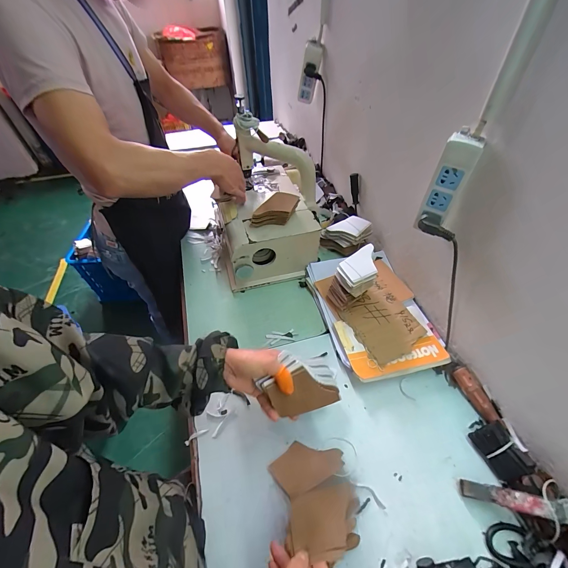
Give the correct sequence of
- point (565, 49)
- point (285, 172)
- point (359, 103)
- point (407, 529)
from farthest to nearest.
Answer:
point (285, 172) > point (359, 103) > point (407, 529) > point (565, 49)

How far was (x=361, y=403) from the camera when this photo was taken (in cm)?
55.8

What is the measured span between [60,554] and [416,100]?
0.972 meters

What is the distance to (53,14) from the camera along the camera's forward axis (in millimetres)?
452

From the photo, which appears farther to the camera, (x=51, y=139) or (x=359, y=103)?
(x=359, y=103)

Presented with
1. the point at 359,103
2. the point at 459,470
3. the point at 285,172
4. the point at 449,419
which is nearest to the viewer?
the point at 459,470

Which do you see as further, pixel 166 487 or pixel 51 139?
pixel 51 139

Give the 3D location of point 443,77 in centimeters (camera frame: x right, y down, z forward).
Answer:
(38.0, -49.2, 68.7)

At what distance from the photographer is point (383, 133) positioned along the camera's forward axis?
2.628 ft

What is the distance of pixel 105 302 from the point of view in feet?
5.654

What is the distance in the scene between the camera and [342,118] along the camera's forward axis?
0.850m

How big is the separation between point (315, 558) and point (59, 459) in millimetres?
314

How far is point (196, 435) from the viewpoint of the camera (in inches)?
20.53

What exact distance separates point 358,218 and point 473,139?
0.375 meters

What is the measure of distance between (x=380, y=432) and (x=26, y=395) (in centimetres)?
51.3

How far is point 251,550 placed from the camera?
413 millimetres

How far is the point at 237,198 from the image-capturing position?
0.731 meters

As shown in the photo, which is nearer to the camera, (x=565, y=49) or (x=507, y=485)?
(x=565, y=49)

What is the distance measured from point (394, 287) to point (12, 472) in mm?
697

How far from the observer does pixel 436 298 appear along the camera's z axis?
0.633 metres

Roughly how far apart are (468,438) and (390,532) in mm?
212

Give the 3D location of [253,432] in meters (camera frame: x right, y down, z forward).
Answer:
(-0.056, 0.271, 0.526)

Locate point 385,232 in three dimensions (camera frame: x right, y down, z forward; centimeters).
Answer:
(29.1, -14.9, 82.8)
